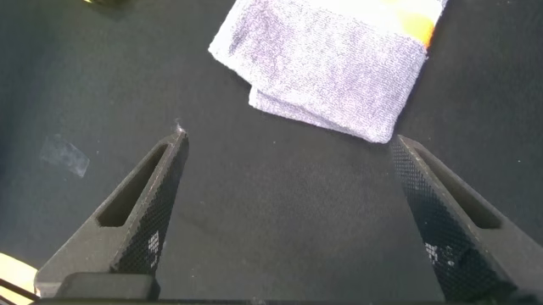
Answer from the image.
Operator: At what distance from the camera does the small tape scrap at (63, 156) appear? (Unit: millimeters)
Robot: 315 mm
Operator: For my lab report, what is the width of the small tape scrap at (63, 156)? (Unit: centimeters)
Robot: 2.8 cm
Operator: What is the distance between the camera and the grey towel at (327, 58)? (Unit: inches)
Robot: 9.2 in
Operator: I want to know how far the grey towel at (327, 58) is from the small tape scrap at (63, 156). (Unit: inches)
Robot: 12.2 in
